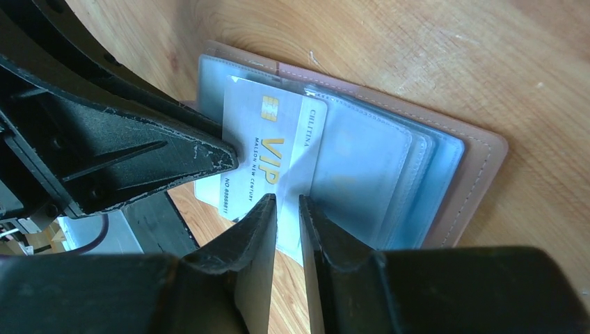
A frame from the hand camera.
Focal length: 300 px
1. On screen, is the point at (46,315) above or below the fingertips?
Below
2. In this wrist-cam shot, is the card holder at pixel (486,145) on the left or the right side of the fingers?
Right
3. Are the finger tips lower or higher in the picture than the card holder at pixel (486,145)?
Lower
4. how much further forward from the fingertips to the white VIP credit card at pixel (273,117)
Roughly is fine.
Around 3 cm
